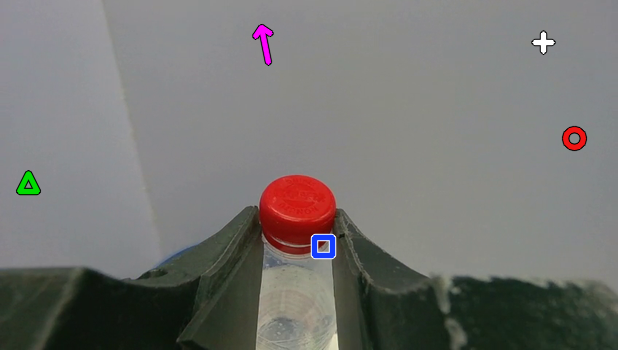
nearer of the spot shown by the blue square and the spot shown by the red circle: the spot shown by the blue square
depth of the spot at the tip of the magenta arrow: 44.5 centimetres
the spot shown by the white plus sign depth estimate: 40.3 centimetres
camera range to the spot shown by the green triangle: 37.0 centimetres
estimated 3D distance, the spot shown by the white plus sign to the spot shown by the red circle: 14.8 centimetres
